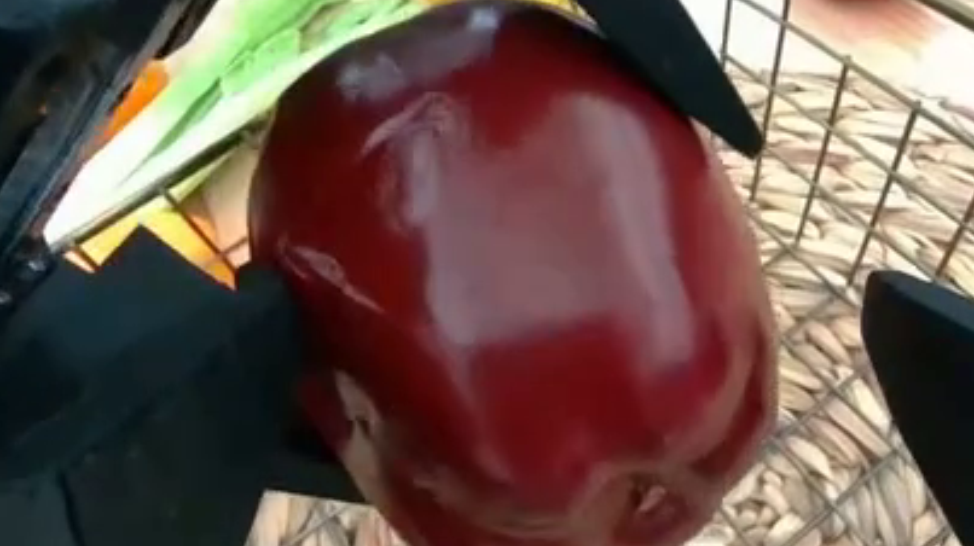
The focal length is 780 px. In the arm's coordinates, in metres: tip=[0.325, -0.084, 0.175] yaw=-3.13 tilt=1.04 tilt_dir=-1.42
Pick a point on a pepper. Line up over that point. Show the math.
Pepper: at (518, 293)
Where the gripper would land: (597, 297)
Gap right in the image ≈ -0.008 m
Gap up in the image ≈ -0.007 m
Image right, in the arm's axes = (cos(yaw), sin(yaw)) = (cos(-3.13), sin(-3.13)) = (-1.000, -0.012)
Image up, in the arm's axes = (-sin(yaw), cos(yaw)) = (0.012, -1.000)
Move = gap right × image right + gap up × image up = -0.008 × (-1.000, -0.012) + (-0.007) × (0.012, -1.000) = (0.008, 0.007) m
Goal = tip + move = (0.325, -0.084) + (0.008, 0.007) = (0.333, -0.077) m
Distance to move = √(0.008² + 0.007²) = 0.011 m
Already lined up (within 0.02 m)? 0.011 < 0.02, so yes
